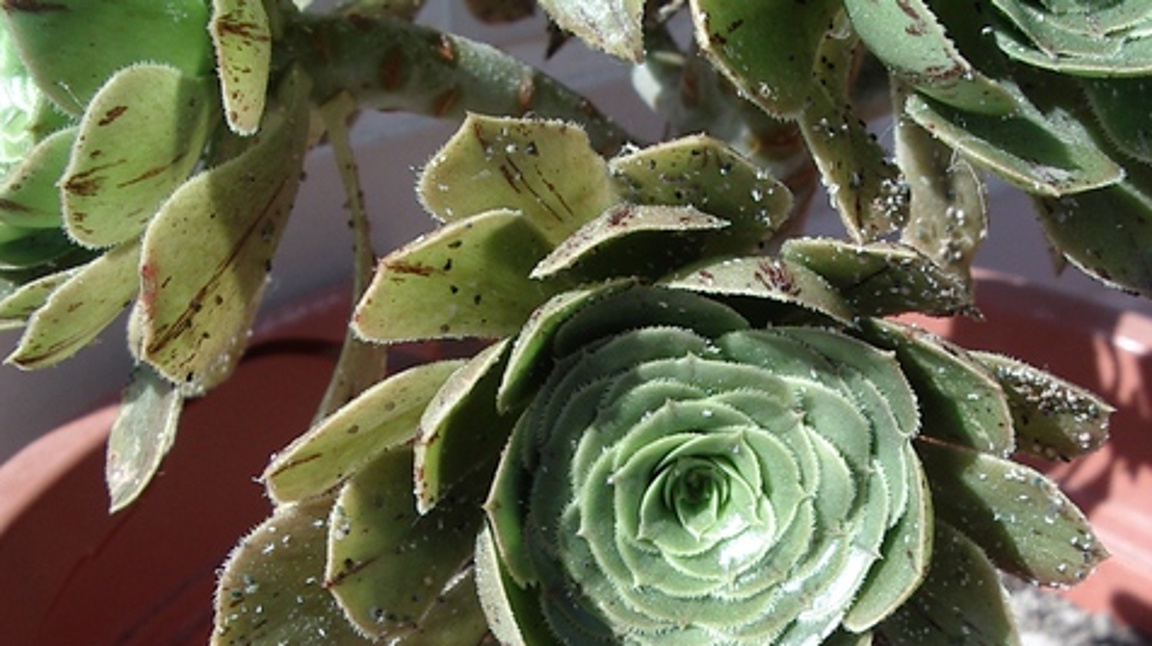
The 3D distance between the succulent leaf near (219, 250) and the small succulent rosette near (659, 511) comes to 7.2 cm.
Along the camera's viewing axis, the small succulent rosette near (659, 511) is 29.4 cm out.
